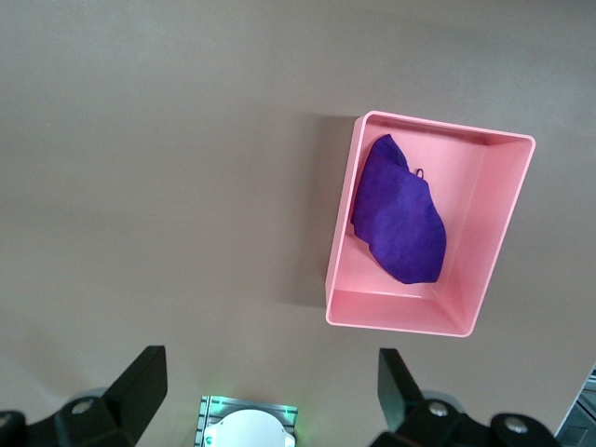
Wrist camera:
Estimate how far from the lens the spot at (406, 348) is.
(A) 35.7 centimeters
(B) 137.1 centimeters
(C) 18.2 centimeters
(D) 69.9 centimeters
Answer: D
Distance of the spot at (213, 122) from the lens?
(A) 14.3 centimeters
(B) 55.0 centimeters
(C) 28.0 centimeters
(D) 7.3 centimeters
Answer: B
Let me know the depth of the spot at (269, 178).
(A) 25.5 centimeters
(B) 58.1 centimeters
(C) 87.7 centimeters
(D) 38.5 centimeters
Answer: B
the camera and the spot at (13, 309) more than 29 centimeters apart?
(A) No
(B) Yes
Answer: B
